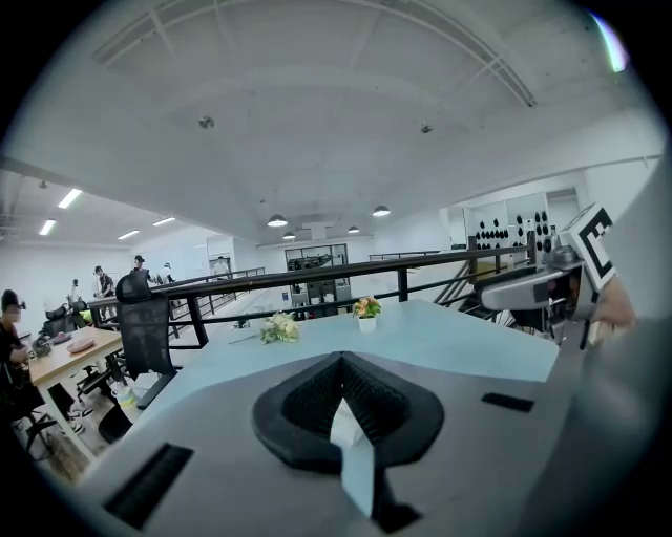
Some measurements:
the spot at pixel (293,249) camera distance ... 674.3 centimeters
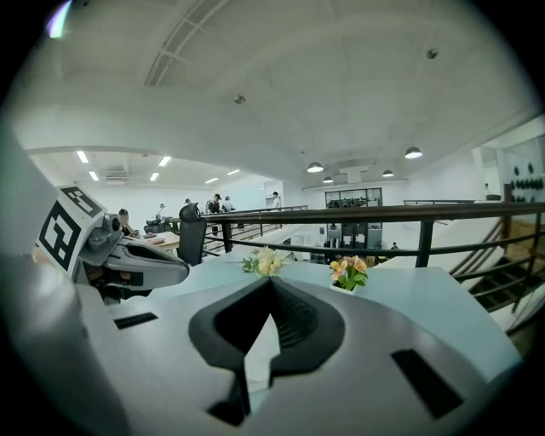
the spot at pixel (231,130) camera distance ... 265.9 centimeters
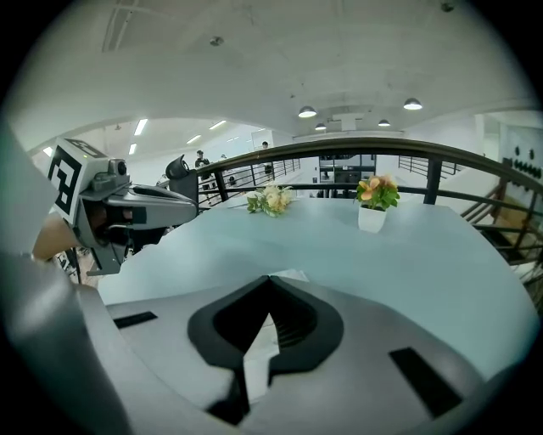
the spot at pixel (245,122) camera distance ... 320.2 centimeters
